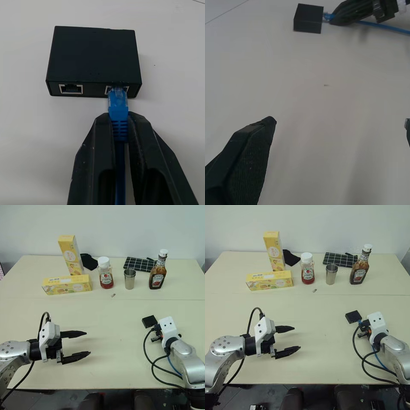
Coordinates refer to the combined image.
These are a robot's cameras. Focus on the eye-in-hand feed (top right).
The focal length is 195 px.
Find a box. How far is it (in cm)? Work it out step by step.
Position in the image: (309, 24)
Edge pixels: (294, 17), (322, 20)
Apparent size = √((322 − 294)² + (20 − 17)²) = 28 px
Real size ≈ 4.3 cm
Distance from the camera = focal length × real size / apparent size = 195 × 4.3 / 28 = 29.9 cm
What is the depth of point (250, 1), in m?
0.359
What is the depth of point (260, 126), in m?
0.088
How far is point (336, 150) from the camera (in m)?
0.175
